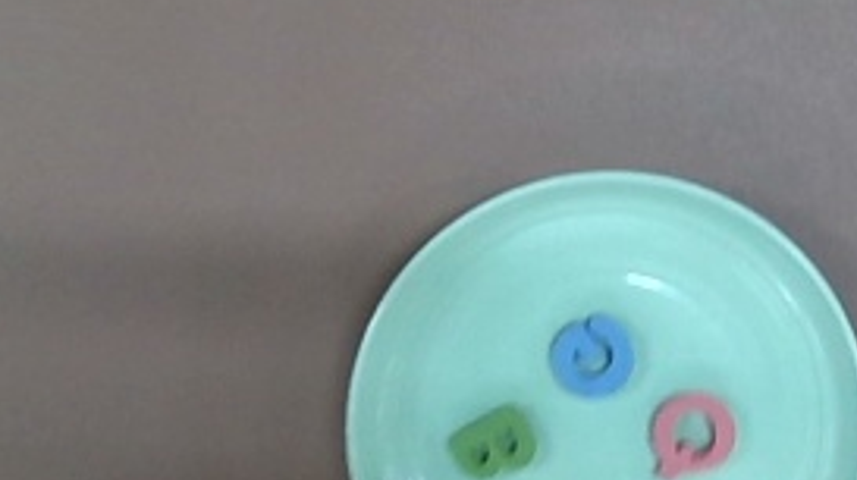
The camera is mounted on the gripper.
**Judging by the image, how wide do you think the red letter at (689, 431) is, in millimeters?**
My estimate is 33 millimeters.

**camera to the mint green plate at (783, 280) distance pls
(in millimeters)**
Around 455 millimeters.

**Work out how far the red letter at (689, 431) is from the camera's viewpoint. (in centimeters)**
Somewhere near 47.6 centimeters.

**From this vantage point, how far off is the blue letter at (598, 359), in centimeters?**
Approximately 47.3 centimeters.

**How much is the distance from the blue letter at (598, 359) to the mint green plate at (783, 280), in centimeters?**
roughly 7.6 centimeters

